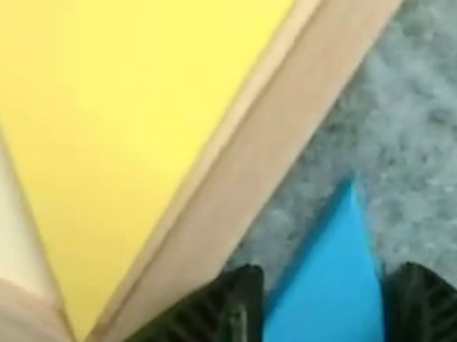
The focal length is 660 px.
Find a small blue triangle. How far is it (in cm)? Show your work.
Location: (326, 307)
Edge pixels: (266, 325), (383, 298)
Size in pixels = sqrt((383 - 266)^2 + (325 - 298)^2) = 120 px
True size ≈ 2.1 cm
Distance from the camera = focal length * true size / size in pixels = 660 * 2.1 / 120 = 11.6 cm
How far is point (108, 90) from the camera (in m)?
0.102
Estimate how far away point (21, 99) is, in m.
0.101
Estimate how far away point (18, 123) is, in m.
0.102
